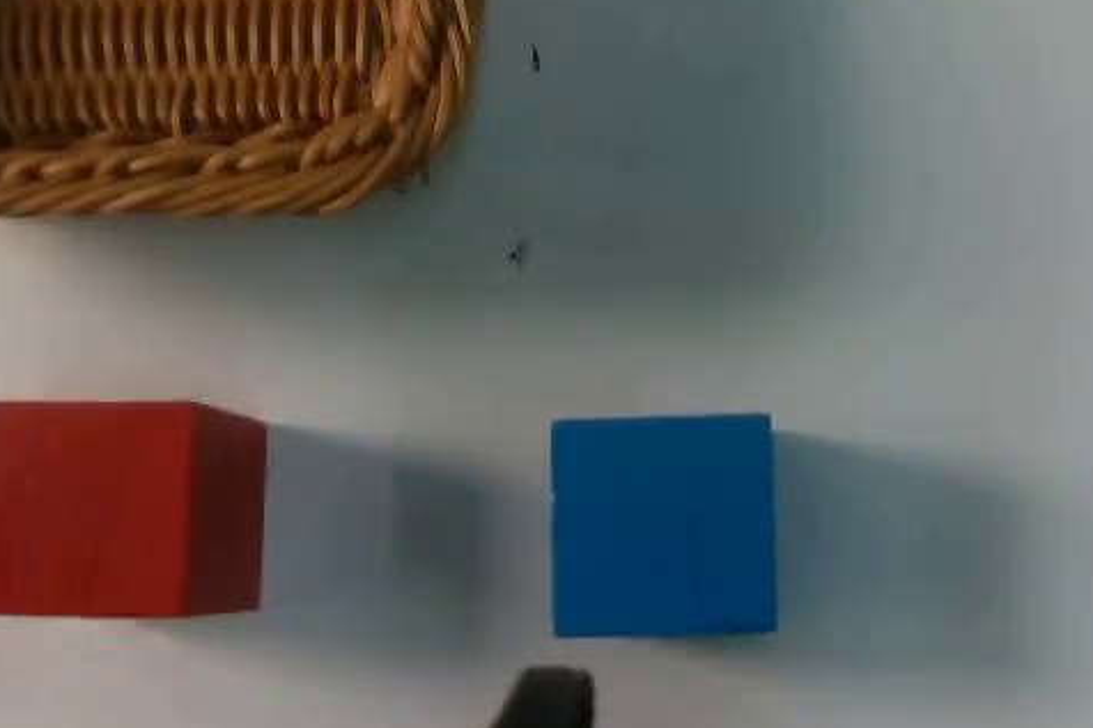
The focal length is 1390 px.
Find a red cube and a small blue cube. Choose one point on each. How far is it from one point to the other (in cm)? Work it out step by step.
Red cube: at (115, 506), depth ≈ 31.6 cm
Small blue cube: at (662, 499), depth ≈ 30.9 cm
Offset in the image plane ≈ 12.2 cm
Depth offset = 31.6 - 30.9 = 0.7 cm
Distance = √(offset in the image plane² + depth offset²) = √(12.2² + 0.7²) = 12.2 cm
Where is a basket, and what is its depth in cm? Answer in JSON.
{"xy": [194, 10], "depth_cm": 38.0}
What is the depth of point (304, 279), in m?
0.374
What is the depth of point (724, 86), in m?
0.374
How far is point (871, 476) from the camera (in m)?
0.357
